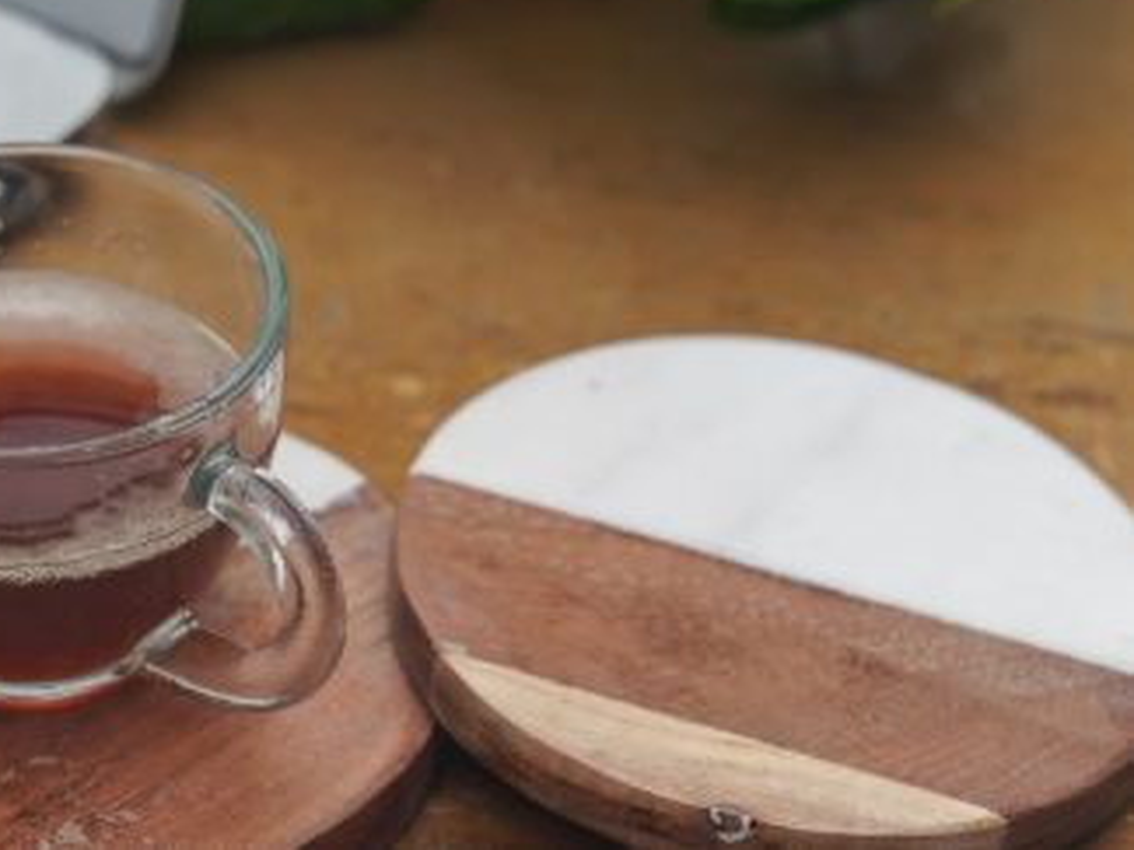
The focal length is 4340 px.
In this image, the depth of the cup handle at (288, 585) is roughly 0.60 metres.
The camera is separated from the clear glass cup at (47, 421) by 0.63 metres.
